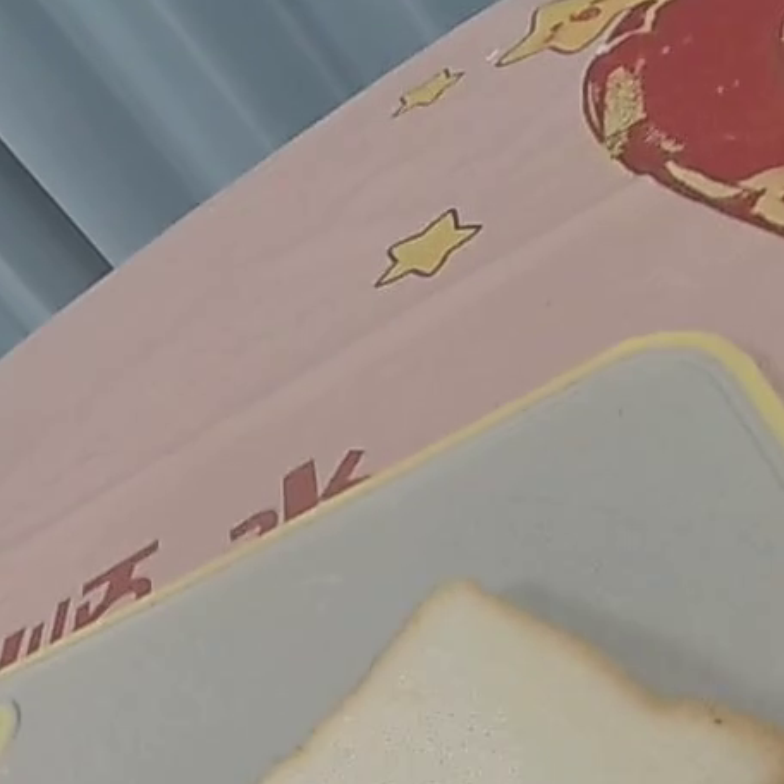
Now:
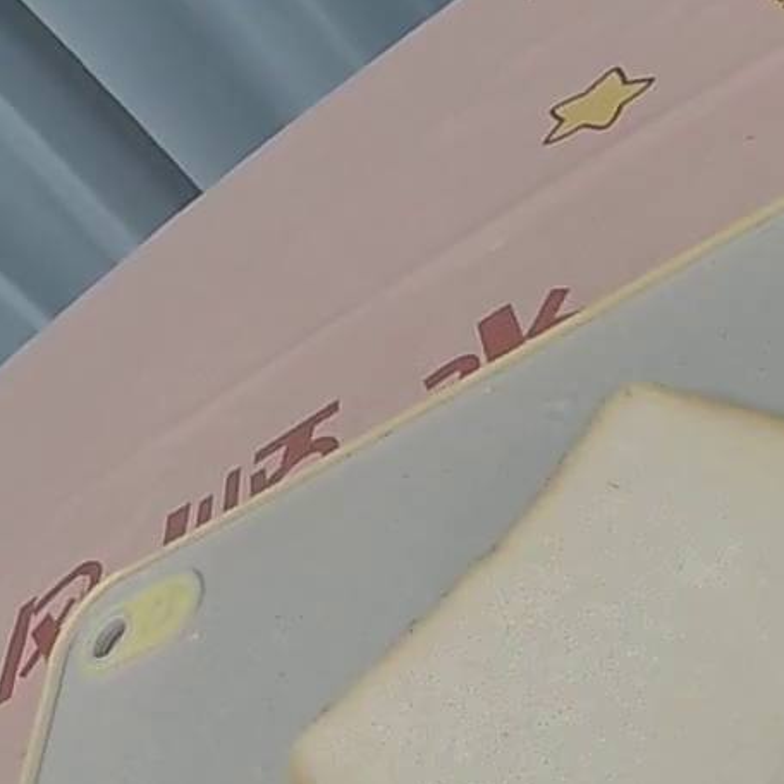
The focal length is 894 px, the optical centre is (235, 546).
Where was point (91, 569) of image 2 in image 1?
out of view
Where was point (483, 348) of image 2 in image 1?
[283, 504]
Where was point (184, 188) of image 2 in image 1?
[92, 271]
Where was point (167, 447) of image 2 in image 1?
[15, 566]
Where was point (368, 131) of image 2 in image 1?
[235, 248]
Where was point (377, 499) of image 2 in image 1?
[169, 653]
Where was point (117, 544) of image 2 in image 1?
out of view
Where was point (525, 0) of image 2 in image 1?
[394, 121]
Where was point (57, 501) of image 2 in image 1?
out of view
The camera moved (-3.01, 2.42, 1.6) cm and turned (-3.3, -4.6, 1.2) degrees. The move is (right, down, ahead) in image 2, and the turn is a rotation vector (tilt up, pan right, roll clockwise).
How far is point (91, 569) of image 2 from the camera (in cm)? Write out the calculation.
In image 1: out of view, so can't triangulate
Depth ~ 28.8 cm
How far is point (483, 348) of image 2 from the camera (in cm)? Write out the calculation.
In image 1: (283, 504)
Lens distortion: too large to triangulate
Depth ~ 21.1 cm
